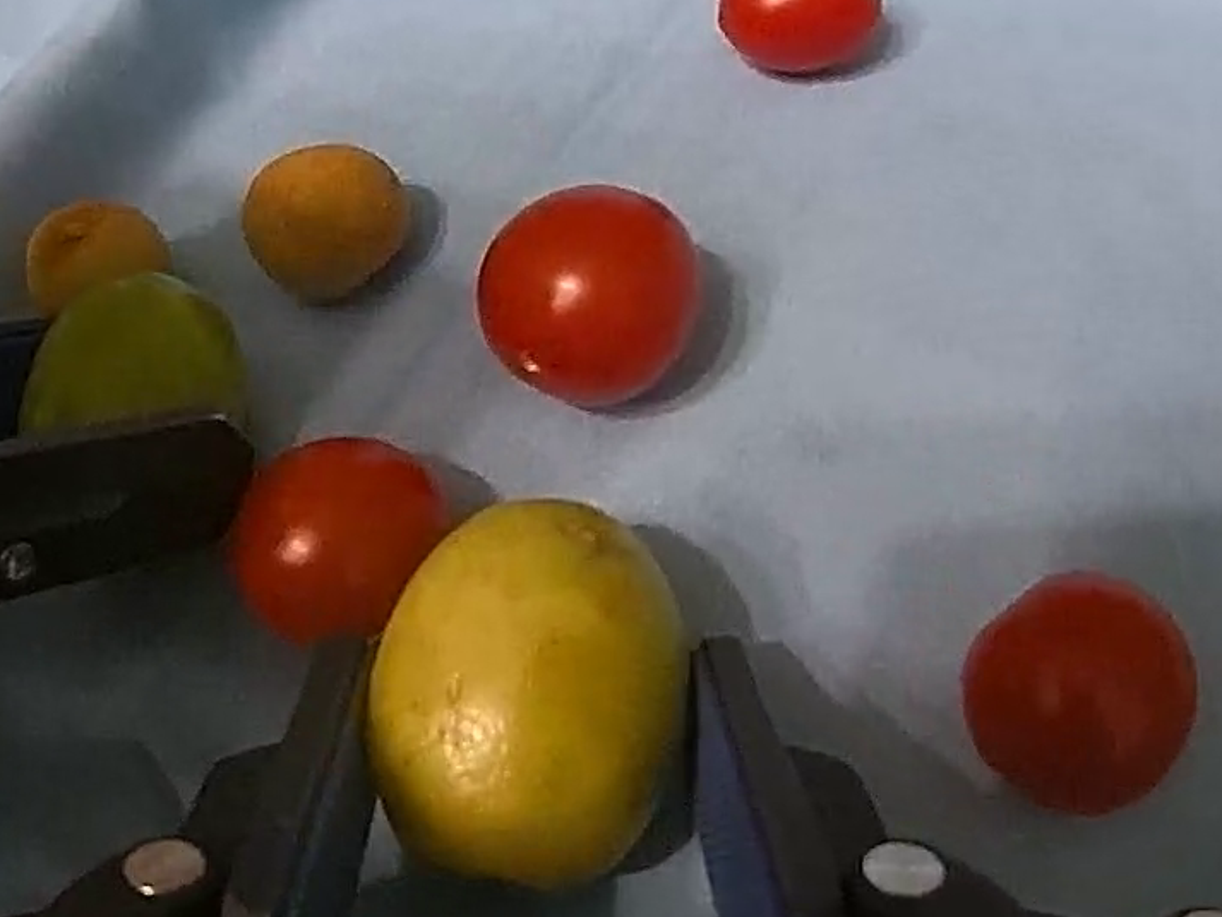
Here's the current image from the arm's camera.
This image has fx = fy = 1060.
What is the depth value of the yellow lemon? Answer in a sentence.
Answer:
Its depth is about 97 mm.
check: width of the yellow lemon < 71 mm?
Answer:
yes
